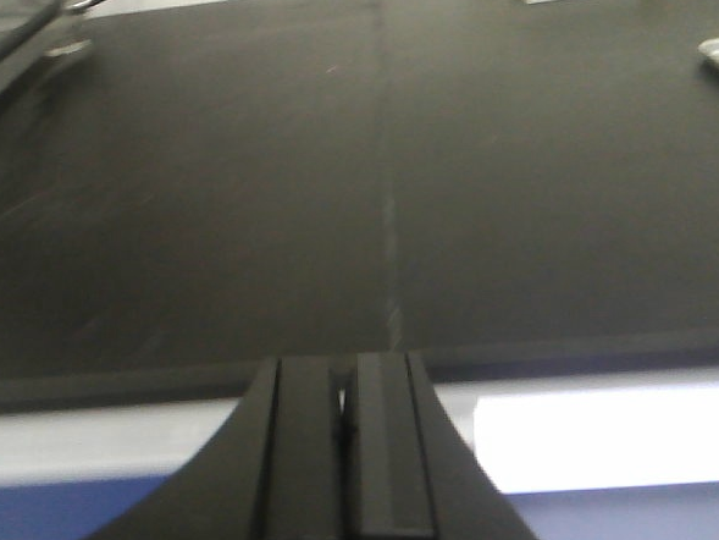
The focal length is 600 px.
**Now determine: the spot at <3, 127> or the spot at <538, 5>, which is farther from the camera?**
spot at <538, 5>

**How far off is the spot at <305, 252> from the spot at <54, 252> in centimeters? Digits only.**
17

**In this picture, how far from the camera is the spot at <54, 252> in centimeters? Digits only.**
40

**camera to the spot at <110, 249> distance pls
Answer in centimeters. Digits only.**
40

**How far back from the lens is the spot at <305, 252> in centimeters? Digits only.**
37

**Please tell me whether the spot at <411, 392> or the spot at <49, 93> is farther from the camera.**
spot at <49, 93>

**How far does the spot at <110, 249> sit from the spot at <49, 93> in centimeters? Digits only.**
37

